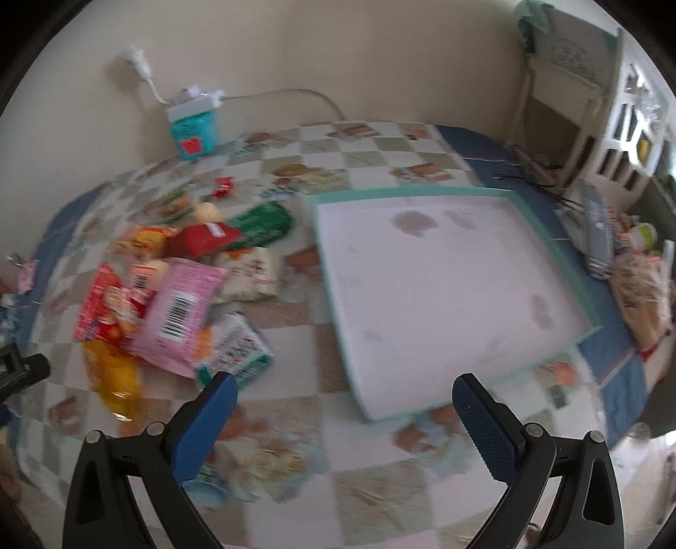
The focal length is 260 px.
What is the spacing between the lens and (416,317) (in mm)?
225

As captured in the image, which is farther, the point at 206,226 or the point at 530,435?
the point at 206,226

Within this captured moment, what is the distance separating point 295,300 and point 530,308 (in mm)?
247

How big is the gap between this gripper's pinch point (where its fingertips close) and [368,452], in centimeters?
8.6

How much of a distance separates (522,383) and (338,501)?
0.612 ft

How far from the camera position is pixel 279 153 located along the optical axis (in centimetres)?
39.0

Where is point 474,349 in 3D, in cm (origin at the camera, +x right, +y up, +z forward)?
(11.8, -4.6, 20.8)

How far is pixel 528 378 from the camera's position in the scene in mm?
190

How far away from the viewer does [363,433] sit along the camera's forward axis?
0.569 ft

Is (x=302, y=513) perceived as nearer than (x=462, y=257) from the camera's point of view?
Yes

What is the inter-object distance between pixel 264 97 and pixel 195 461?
0.579m

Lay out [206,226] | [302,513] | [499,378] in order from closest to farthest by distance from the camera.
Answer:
1. [302,513]
2. [499,378]
3. [206,226]

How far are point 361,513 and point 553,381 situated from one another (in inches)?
8.39

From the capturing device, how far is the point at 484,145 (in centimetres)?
45.5

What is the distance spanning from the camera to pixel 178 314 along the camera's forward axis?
0.540 feet

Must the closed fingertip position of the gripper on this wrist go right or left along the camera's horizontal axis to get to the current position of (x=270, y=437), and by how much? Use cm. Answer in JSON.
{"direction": "left", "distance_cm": 5.6}

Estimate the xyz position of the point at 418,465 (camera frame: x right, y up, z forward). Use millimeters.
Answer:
(56, -123, 157)

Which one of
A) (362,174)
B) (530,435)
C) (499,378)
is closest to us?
(530,435)

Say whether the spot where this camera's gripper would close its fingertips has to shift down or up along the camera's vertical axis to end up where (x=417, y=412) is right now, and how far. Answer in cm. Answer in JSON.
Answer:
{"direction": "down", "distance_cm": 5.1}

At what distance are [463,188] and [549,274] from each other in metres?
0.161

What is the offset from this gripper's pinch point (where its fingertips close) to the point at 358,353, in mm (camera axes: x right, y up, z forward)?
(12, -9, 78)

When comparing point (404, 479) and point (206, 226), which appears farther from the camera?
point (206, 226)

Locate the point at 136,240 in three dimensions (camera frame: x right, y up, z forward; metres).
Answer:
(-0.246, 0.068, 0.232)

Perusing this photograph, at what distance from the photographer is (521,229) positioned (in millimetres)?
297

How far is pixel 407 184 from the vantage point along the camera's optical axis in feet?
1.108

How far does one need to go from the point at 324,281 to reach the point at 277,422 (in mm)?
134

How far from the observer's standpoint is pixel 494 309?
229 millimetres
